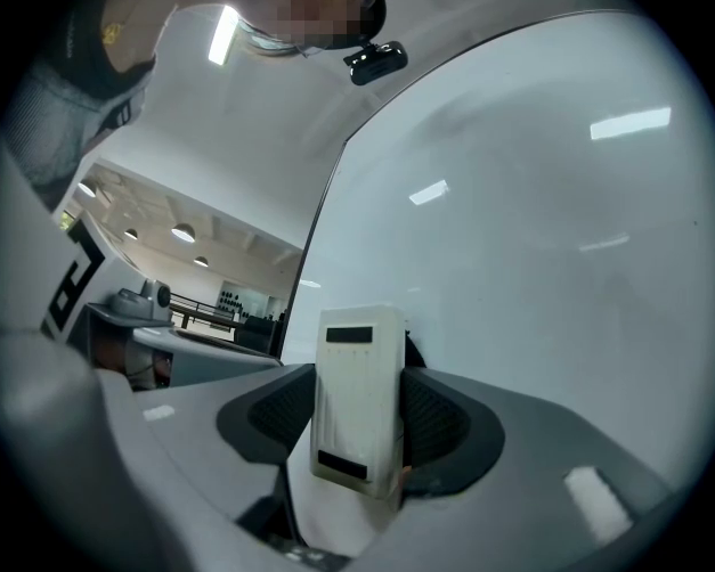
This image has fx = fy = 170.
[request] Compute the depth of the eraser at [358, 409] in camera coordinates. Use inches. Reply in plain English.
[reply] The camera depth at the eraser at [358, 409] is 3.3 in.
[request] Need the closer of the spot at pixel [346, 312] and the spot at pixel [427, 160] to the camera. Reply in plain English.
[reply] From the camera's viewpoint, the closer of the spot at pixel [346, 312] and the spot at pixel [427, 160] is the spot at pixel [346, 312].
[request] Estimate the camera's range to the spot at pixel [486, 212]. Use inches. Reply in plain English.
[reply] The camera is separated from the spot at pixel [486, 212] by 4.3 in.
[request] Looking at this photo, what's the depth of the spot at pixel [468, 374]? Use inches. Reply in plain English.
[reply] The range from the camera to the spot at pixel [468, 374] is 3.7 in.
